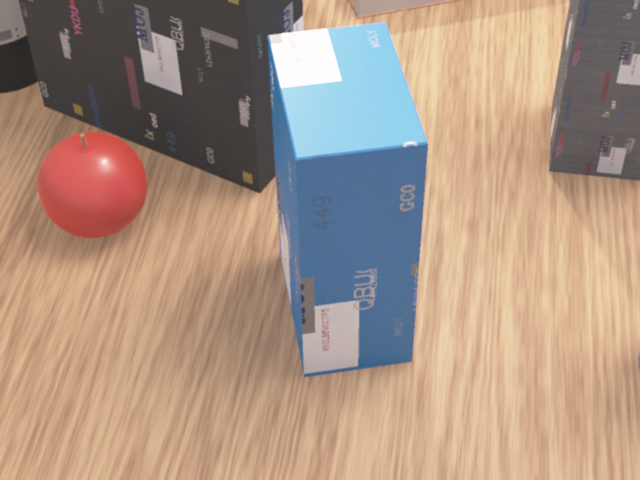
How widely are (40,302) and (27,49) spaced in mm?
206

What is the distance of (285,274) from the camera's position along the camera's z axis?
659mm

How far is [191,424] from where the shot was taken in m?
0.600

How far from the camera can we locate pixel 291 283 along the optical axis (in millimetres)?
622

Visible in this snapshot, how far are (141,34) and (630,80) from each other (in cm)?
28.8

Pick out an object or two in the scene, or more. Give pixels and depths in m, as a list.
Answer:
- box (347, 195): 0.525 m

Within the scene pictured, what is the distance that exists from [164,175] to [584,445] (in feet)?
1.023

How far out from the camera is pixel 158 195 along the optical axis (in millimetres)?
719

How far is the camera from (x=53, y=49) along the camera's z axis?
731mm

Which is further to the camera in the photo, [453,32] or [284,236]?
[453,32]

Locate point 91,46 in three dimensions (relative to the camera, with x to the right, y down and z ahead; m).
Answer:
(-0.141, -0.120, 0.708)

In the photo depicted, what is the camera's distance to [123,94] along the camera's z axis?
724 mm

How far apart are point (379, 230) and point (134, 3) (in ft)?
0.728

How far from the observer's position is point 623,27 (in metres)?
0.642

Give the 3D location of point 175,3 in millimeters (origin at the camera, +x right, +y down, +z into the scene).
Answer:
(-81, -133, 643)

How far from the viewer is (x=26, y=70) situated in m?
0.786

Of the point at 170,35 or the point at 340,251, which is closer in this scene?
the point at 340,251

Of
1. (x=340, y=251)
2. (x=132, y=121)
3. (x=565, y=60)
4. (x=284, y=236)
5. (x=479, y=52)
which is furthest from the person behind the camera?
(x=479, y=52)
